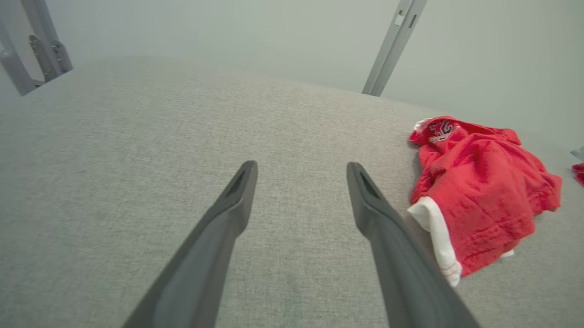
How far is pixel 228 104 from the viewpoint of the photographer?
11.86 inches

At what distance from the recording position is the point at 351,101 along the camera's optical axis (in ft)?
1.290

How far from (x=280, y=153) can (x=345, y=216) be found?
9.6cm

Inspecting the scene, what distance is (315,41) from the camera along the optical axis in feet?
2.141

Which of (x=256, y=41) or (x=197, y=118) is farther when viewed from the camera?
(x=256, y=41)

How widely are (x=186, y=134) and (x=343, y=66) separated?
595mm

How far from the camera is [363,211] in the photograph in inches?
3.14

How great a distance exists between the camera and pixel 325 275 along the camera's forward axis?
16.6 cm

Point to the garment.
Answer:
[479, 191]

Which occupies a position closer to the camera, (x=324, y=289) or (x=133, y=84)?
(x=324, y=289)

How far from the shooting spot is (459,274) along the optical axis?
17.1 cm

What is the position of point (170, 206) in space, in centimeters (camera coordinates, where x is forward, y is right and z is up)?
(17.9, -10.0, -4.2)

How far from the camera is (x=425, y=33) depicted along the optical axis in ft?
2.103

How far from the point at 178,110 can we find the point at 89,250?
174 millimetres

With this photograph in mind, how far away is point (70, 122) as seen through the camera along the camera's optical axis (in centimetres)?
22.8

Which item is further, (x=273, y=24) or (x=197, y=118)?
(x=273, y=24)

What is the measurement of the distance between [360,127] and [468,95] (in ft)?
2.293

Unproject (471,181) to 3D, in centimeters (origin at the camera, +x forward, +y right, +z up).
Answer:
(18.6, 15.4, -2.3)
